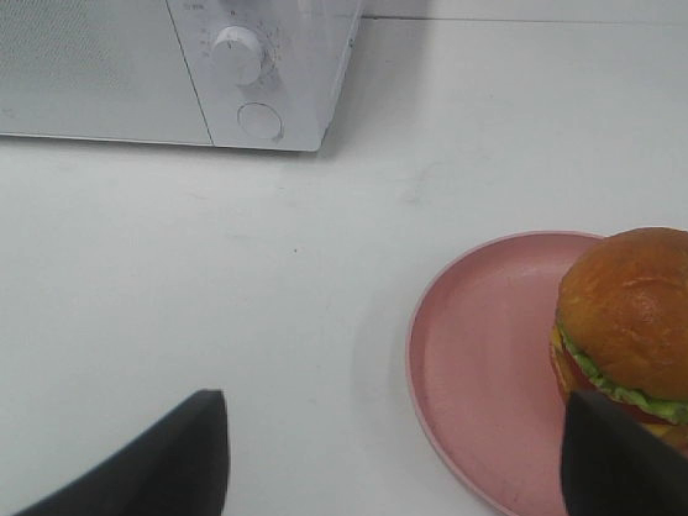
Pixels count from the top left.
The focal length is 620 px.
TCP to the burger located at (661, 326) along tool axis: 17.8 centimeters
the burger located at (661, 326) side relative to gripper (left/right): right
